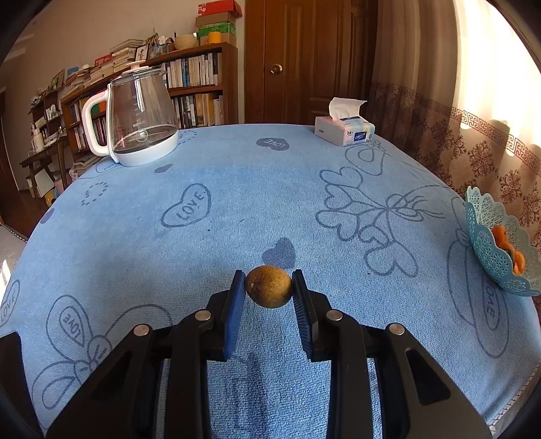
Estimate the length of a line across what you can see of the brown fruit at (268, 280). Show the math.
Actual size ≈ 2.4 cm
Edges: (268, 265), (268, 308)
Apparent size = 308 - 265 = 43 px
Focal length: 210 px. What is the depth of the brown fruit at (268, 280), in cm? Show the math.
Distance from the camera = focal length · actual size / apparent size = 210 · 2.4 / 43 = 11.7 cm
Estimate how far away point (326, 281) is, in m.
0.162
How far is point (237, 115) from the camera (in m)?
1.214
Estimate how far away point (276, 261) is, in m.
0.178
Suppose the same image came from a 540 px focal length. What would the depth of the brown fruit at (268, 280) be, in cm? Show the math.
Distance from the camera = focal length · actual size / apparent size = 540 · 2.4 / 43 = 30.1 cm
